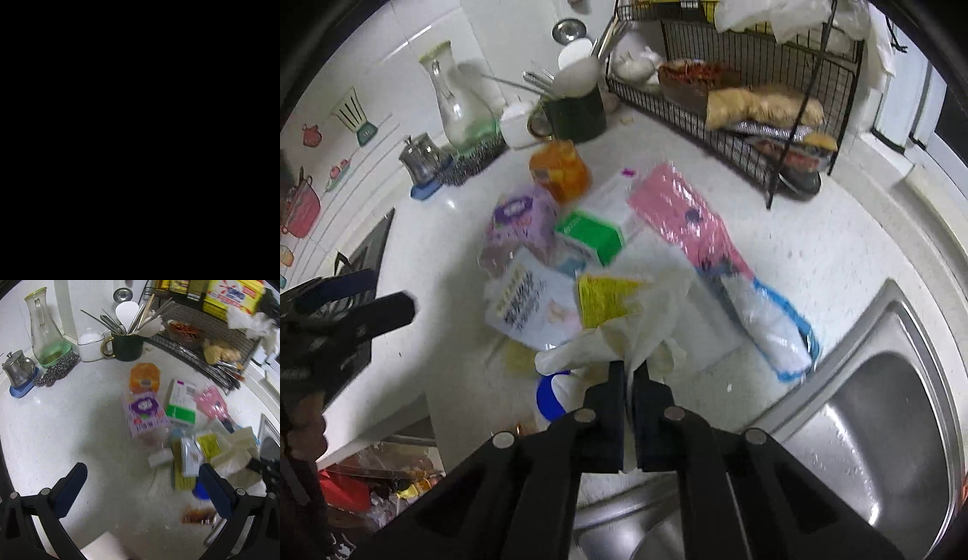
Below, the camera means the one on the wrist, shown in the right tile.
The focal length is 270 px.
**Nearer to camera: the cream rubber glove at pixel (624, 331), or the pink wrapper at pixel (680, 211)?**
The cream rubber glove is nearer.

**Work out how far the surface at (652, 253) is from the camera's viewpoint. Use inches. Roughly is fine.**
The depth is 10 in.

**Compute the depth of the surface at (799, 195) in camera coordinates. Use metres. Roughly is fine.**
I'd say 0.29 m.

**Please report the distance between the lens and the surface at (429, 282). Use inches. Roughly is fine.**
Roughly 13 in from the viewpoint.

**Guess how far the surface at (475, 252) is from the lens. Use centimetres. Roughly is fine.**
It's about 33 cm away.

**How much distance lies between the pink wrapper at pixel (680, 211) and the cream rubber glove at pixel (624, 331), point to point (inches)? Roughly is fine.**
roughly 7 in

